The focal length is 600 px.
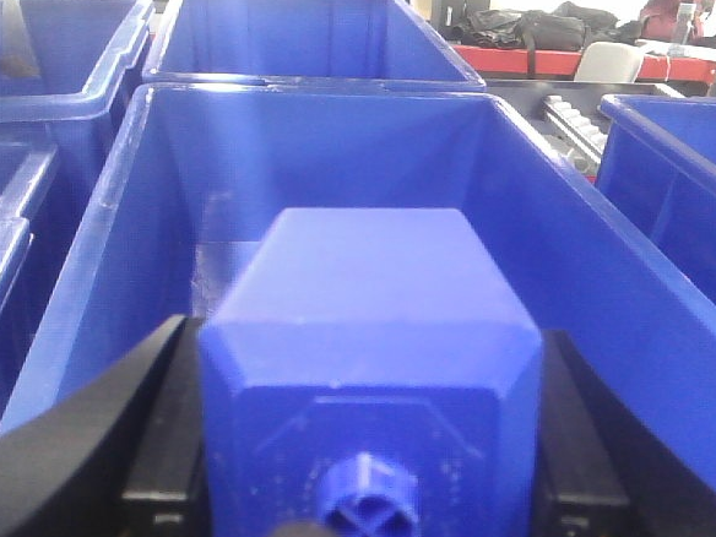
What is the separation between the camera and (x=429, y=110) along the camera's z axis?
599 millimetres

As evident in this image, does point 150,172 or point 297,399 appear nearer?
point 297,399

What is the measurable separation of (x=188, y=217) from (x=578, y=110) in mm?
788

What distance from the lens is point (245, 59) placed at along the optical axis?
0.974 m

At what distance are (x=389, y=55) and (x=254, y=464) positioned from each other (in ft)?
3.120

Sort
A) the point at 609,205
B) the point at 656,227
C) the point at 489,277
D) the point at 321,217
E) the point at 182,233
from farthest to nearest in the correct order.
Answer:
the point at 182,233, the point at 656,227, the point at 609,205, the point at 321,217, the point at 489,277

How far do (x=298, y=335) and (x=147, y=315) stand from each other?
0.413 meters

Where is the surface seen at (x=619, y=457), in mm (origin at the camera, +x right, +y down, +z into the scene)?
(33, 24, 79)

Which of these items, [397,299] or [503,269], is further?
[503,269]

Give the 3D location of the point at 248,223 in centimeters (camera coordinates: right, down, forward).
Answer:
(-11.6, -4.7, 63.6)

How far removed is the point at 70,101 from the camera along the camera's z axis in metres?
0.442

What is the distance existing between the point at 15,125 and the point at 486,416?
0.467 metres

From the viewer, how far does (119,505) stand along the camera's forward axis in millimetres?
77

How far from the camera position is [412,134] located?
609 mm

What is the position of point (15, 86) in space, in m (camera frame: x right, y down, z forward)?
(-0.404, -0.215, 0.704)

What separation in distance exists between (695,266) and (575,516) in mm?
519

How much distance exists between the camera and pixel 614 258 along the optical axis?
0.407 m

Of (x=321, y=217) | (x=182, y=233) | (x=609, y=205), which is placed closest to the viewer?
(x=321, y=217)

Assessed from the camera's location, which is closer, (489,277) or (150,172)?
(489,277)

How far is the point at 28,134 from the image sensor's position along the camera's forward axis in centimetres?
44.0

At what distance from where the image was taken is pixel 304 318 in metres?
0.077

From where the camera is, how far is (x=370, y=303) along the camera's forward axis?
82mm

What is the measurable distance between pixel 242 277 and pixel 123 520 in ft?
0.118
